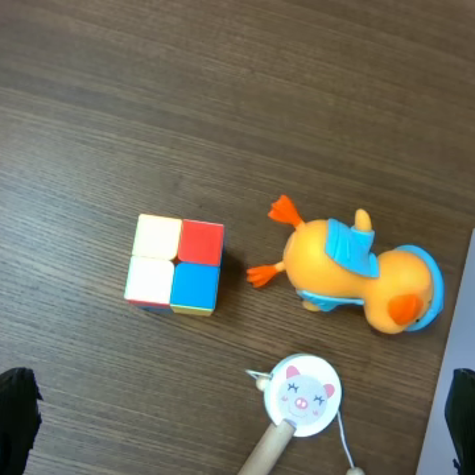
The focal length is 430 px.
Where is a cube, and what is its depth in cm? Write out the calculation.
Location: (195, 276)
Edges: (191, 313), (197, 263)
Apparent size = √((197 - 191)² + (313 - 263)²) = 50 px
Real size ≈ 2.7 cm
Depth = focal length × real size / apparent size = 430 × 2.7 / 50 = 23.2 cm
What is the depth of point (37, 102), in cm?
30.6
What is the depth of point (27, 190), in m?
0.290
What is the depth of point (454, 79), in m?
0.355
